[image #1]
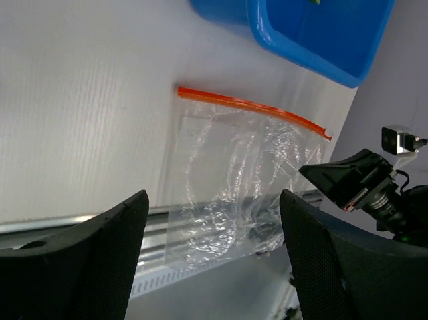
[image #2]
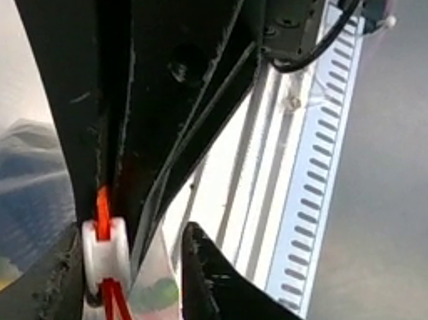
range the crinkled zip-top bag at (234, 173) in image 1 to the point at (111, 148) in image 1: 23.1 centimetres
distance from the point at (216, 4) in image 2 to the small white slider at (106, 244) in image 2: 6.3 centimetres
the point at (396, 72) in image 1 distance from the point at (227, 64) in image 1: 63.5 centimetres
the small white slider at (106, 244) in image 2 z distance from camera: 15.1 centimetres
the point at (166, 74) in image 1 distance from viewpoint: 29.5 centimetres
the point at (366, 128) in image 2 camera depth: 55.3 centimetres
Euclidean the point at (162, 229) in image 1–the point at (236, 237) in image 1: 20.2 centimetres
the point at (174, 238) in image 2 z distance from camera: 44.5 centimetres
